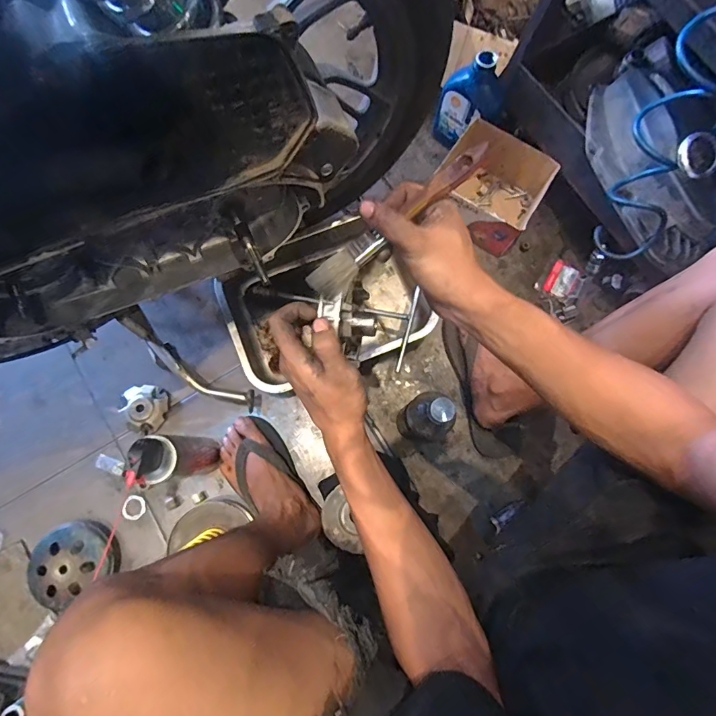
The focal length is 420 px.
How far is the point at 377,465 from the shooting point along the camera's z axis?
39.0 centimetres

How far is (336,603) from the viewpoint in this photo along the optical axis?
0.361 meters

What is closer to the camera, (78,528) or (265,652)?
(265,652)

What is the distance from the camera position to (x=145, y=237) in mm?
520

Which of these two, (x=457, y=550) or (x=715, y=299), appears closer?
(x=715, y=299)

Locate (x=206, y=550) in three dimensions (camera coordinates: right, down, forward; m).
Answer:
(-0.152, 0.194, 0.420)

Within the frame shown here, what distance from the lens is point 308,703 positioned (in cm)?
29.9

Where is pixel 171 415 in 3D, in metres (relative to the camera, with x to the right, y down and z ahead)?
(-0.347, 0.107, 0.776)

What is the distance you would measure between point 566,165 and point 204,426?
832 mm

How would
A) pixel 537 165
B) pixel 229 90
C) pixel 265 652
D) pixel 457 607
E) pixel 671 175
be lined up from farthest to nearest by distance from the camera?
pixel 537 165
pixel 671 175
pixel 457 607
pixel 229 90
pixel 265 652

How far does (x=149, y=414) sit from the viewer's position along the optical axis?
0.767 metres

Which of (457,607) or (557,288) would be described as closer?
(457,607)

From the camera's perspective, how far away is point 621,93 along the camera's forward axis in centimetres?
70.3

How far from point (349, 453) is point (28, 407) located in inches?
27.14

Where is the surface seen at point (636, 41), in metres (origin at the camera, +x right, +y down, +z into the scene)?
(0.514, -0.584, 0.768)

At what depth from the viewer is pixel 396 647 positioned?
0.370 meters

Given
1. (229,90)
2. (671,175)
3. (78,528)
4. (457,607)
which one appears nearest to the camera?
(229,90)

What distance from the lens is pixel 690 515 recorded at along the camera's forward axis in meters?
0.385

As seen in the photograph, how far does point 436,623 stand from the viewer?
1.189 ft

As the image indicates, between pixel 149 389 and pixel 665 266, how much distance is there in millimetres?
894

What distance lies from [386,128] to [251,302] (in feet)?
1.282

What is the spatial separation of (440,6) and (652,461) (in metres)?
0.542

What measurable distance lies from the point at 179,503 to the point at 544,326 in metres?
0.676
